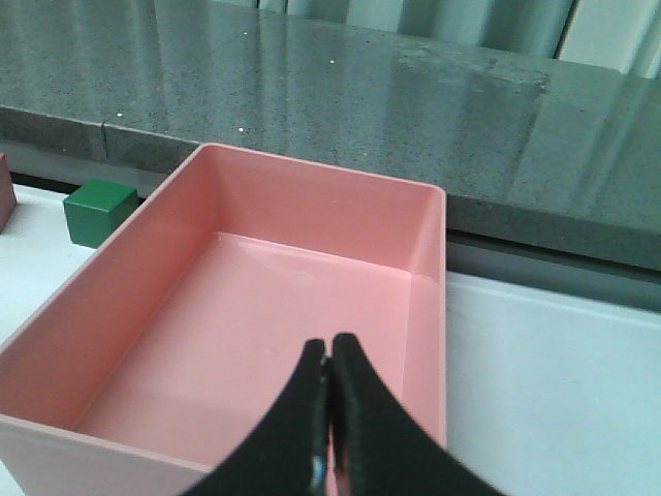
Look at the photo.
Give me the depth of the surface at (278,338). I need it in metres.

0.433 m

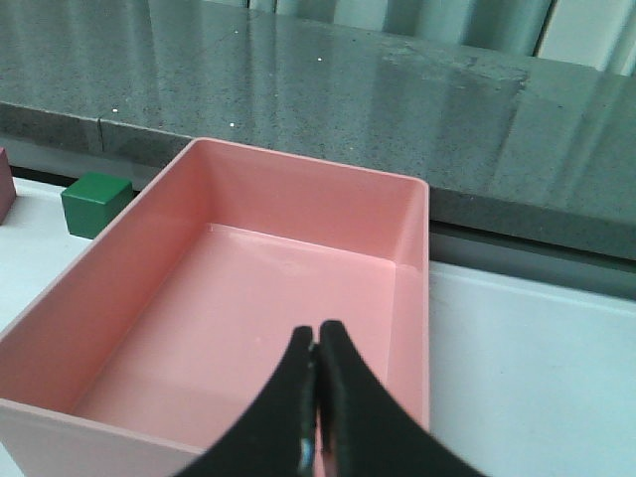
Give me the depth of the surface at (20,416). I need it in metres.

0.246 m

